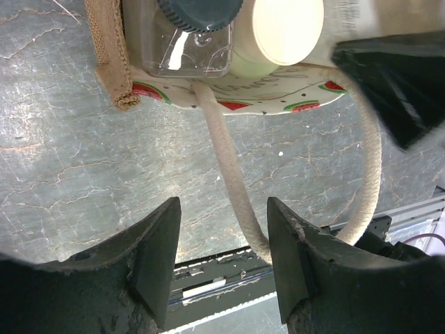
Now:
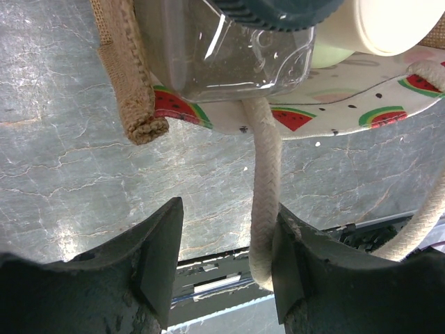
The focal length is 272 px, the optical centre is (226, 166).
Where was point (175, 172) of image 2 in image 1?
[156, 184]
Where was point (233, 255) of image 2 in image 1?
[217, 259]
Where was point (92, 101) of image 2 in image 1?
[84, 127]
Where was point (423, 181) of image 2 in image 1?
[388, 183]
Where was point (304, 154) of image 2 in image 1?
[270, 163]
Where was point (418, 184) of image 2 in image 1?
[383, 186]
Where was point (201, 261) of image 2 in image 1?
[187, 266]
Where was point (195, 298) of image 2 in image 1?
[185, 303]
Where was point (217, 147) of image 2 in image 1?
[191, 160]
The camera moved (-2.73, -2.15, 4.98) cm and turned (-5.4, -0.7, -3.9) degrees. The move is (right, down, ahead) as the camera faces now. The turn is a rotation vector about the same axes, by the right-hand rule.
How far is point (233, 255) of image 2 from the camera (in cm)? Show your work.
Same point in image 1: (217, 259)
Lens distortion: small
With the camera's turn undone = (217, 259) rotated by (5.4, 0.7, 3.9) degrees = (215, 230)
Parallax in y = 230 - 255 = -25 px
Pixels from centre = 230 - 166 = 64 px
Depth = (focal length * move down - pixels from centre * move ahead) / parallax = (272 * (-2.15) - 64 * 4.98) / (-25) = (-584.8 - 318.72) / (-25) = -903.52 / (-25) = 36.1 cm
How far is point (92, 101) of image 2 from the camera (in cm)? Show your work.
Same point in image 1: (84, 127)
Lens distortion: small
With the camera's turn undone = (84, 127) rotated by (5.4, 0.7, 3.9) degrees = (89, 91)
Parallax in y = 91 - 101 = -10 px
Pixels from centre = 91 - 166 = -75 px
Depth = (focal length * move down - pixels from centre * move ahead) / parallax = (272 * (-2.15) - (-75) * 4.98) / (-10) = (-584.8 - (-373.5)) / (-10) = -211.3 / (-10) = 21.1 cm
